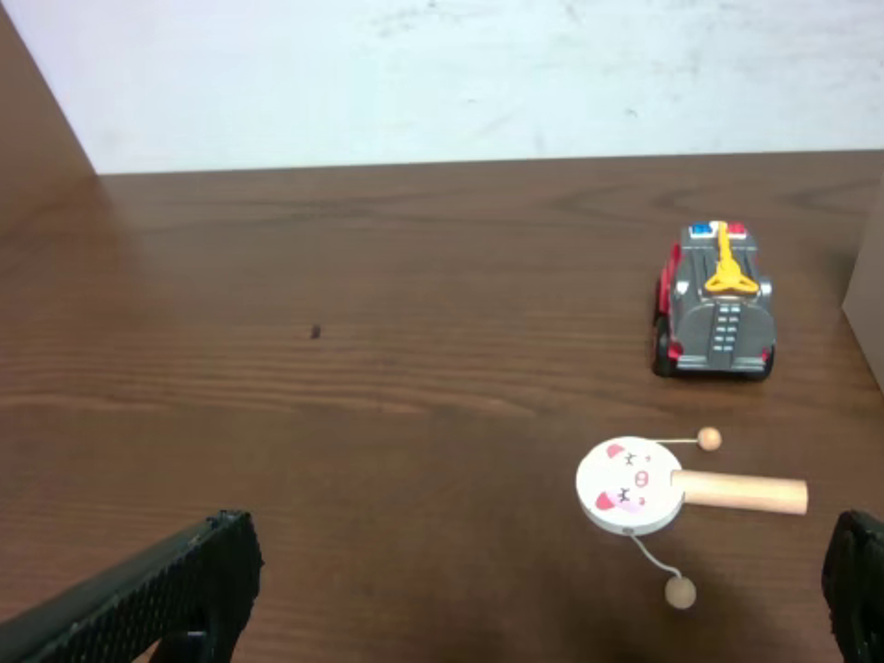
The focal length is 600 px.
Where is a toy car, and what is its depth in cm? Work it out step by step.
Position in the image: (713, 310)
Edges: (713, 370), (716, 221)
Size in the image = sqrt((716 - 713)^2 + (370 - 221)^2) = 149 px
Actual size ≈ 8.3 cm
Depth = focal length * actual size / size in the image = 600 * 8.3 / 149 = 33.4 cm
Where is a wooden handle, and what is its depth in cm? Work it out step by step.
Position in the image: (733, 490)
Edges: (672, 484), (807, 498)
Size in the image = sqrt((807 - 672)^2 + (498 - 484)^2) = 136 px
Actual size ≈ 5.9 cm
Depth = focal length * actual size / size in the image = 600 * 5.9 / 136 = 26.0 cm
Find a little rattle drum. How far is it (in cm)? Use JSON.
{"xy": [634, 487], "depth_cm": 27.9}
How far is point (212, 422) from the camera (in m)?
0.345
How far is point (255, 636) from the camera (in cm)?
24.5
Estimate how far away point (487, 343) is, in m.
0.384
